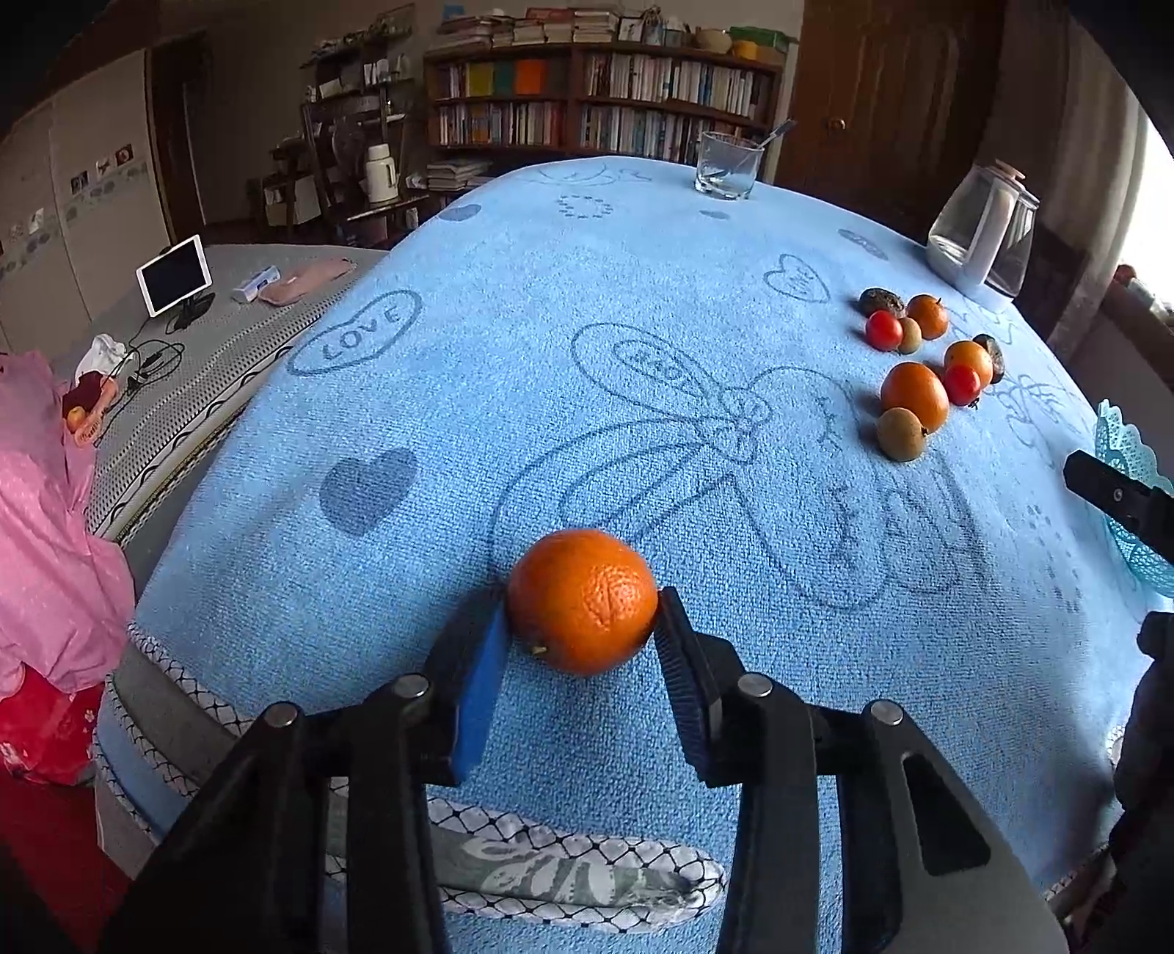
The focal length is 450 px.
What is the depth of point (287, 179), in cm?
204.1
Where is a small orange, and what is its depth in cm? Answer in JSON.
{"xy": [927, 310], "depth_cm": 26.2}
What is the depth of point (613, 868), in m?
0.082
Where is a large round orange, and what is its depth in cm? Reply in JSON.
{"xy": [580, 594], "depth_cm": 10.2}
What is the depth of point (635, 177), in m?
0.433
